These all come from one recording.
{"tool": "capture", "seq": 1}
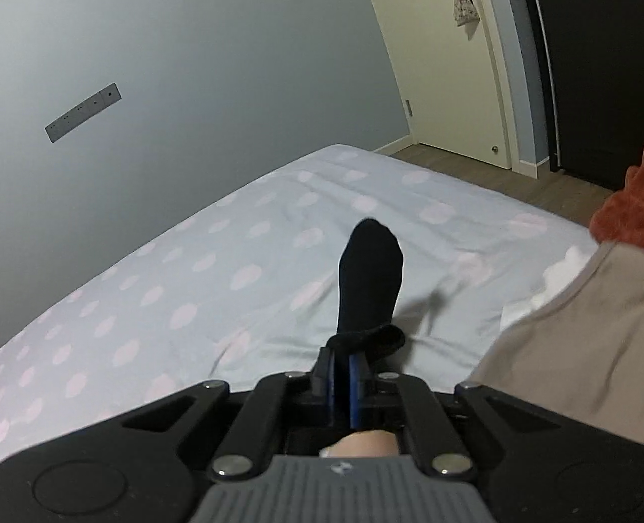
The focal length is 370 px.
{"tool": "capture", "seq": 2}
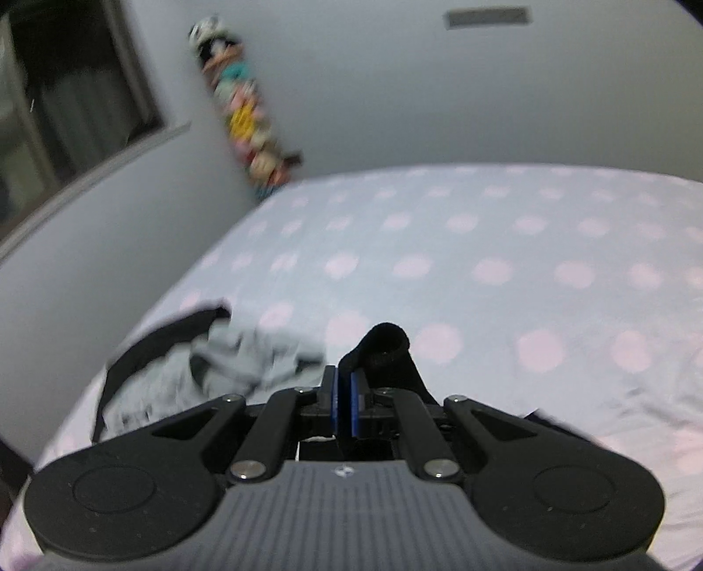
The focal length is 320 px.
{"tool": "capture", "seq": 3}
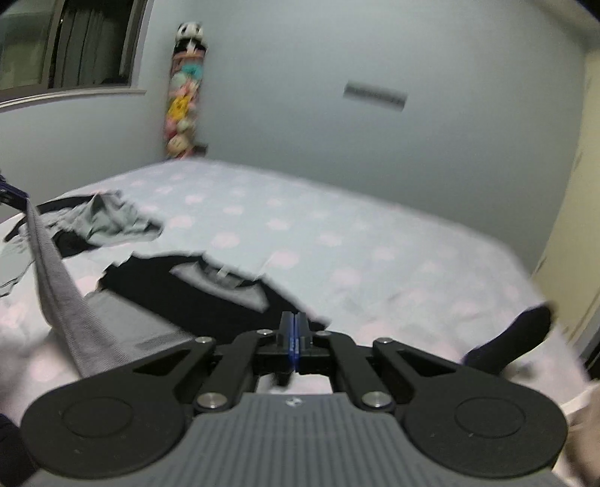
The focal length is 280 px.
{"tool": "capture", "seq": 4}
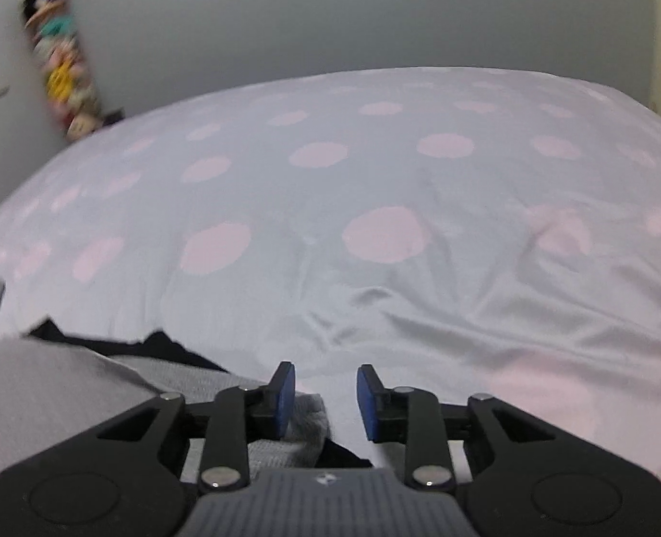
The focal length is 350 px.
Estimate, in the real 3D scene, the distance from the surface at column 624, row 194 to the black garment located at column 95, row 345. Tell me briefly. I'd say 0.49 m.
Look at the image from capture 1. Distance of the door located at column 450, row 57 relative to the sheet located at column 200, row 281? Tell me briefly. Looks like 1.50 m.
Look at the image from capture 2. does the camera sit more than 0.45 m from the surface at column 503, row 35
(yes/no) Yes.
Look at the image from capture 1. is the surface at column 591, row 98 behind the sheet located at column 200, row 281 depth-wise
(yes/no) Yes.
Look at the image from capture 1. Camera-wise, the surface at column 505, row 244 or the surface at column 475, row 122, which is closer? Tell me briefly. The closer one is the surface at column 505, row 244.
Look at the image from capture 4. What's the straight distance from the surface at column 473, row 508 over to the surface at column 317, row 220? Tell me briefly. Close to 0.27 m.
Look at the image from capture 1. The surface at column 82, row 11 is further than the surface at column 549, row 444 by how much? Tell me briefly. Roughly 1.17 m.
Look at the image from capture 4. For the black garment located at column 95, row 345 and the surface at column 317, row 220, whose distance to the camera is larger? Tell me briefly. That's the surface at column 317, row 220.
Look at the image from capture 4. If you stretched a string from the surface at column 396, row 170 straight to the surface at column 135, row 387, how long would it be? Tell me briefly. Best guess: 0.29 m.
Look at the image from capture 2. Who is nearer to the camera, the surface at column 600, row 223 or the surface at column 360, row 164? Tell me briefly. Pretty sure it's the surface at column 600, row 223.
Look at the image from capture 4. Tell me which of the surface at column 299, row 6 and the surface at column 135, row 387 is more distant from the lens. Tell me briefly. It would be the surface at column 299, row 6.
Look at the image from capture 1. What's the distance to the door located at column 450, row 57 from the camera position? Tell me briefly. I'd estimate 1.51 m.
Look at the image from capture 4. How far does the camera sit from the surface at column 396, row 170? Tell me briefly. Estimated at 0.35 m.
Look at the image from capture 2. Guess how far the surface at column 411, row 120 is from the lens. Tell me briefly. Roughly 1.48 m.
